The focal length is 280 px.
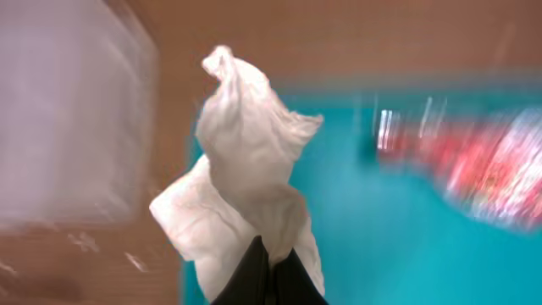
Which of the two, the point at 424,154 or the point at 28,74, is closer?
the point at 424,154

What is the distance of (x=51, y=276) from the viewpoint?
9.27 inches

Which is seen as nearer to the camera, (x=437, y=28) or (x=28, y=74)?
(x=437, y=28)

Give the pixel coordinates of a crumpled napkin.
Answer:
[250, 152]

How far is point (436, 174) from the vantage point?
208 millimetres

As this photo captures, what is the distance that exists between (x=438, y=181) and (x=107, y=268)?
0.909ft

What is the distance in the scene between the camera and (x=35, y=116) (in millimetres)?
256

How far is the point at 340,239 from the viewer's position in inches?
8.29

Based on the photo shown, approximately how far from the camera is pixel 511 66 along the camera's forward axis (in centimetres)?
21.2

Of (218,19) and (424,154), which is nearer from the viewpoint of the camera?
(424,154)

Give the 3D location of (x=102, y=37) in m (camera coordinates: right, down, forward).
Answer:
(-0.161, -0.110, 0.259)

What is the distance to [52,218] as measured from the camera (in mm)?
242

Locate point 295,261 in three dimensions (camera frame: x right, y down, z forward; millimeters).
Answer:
(7, 29, 74)

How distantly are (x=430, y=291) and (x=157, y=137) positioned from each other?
248 millimetres

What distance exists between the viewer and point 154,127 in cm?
24.1

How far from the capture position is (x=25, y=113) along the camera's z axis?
0.847ft

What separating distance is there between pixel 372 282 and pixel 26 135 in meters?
0.33

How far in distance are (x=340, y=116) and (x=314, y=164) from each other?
44mm
